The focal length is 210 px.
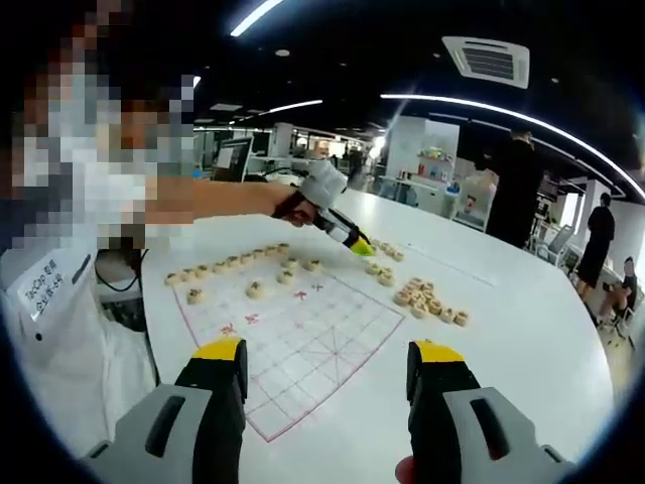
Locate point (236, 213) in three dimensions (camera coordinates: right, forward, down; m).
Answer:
(-0.166, 0.361, -0.055)

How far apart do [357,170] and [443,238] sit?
15.106ft

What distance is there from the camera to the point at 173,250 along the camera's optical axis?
376 mm

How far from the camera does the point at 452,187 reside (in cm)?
345.0

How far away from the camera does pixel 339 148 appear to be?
511.4cm

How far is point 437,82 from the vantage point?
2.478 metres

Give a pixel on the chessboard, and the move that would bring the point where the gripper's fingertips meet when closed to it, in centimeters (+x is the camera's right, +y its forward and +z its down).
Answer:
[302,333], offset (-4.2, 11.9, 5.7)

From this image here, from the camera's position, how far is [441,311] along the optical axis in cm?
28.8

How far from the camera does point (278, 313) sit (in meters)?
0.274

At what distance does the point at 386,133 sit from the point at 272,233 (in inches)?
214.13

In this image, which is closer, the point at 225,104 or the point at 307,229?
the point at 307,229

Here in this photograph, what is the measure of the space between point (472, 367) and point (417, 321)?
0.372ft

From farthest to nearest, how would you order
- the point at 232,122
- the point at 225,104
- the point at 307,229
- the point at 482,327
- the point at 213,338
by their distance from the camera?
1. the point at 232,122
2. the point at 225,104
3. the point at 307,229
4. the point at 482,327
5. the point at 213,338

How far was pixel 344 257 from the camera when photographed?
0.449m

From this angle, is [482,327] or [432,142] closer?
[482,327]

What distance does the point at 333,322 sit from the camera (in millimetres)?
271

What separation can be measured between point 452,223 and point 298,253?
797 millimetres

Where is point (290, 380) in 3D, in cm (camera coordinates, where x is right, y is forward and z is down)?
(-3.7, 18.1, 14.0)
